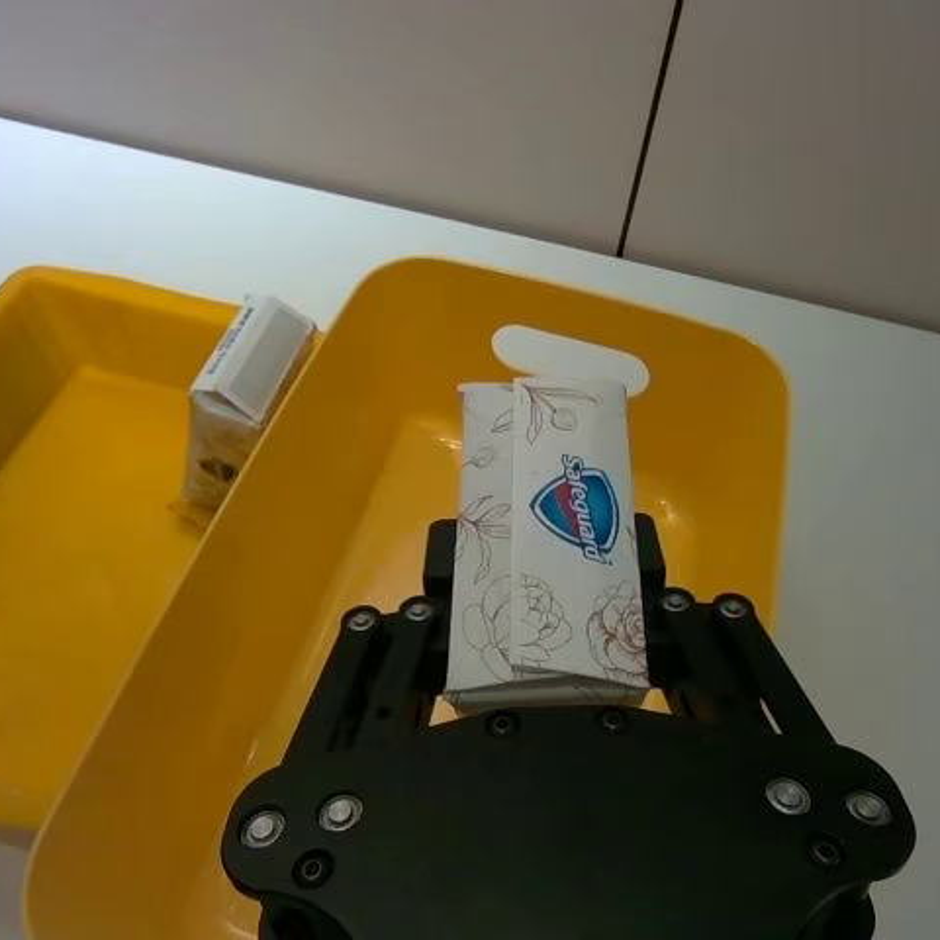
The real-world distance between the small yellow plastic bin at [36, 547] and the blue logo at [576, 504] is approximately 34 cm.
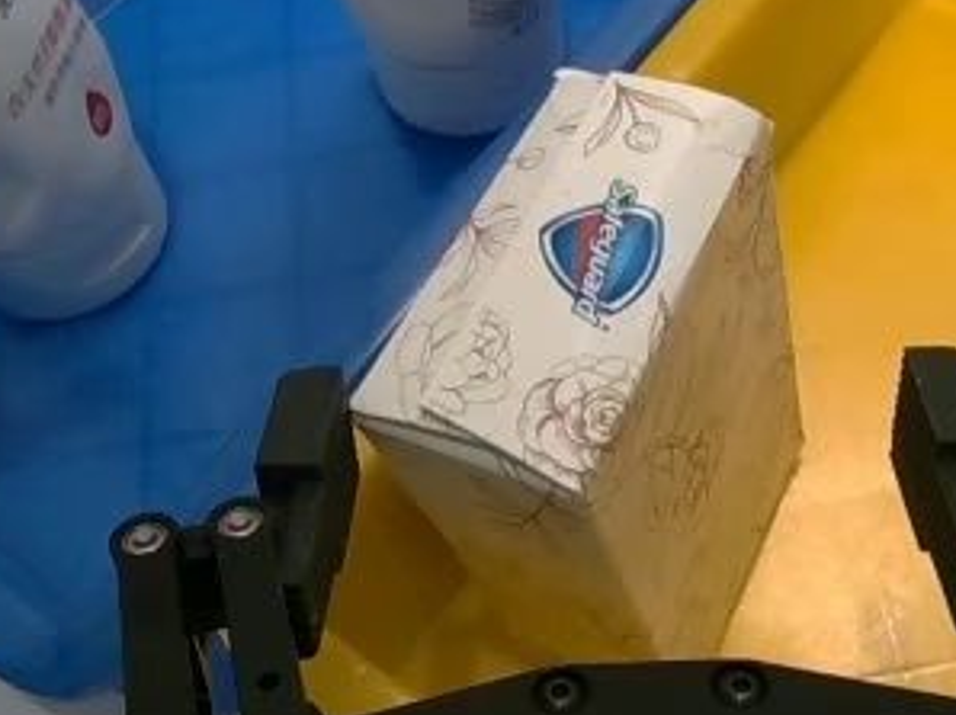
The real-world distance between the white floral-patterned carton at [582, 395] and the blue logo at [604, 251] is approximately 3 cm.
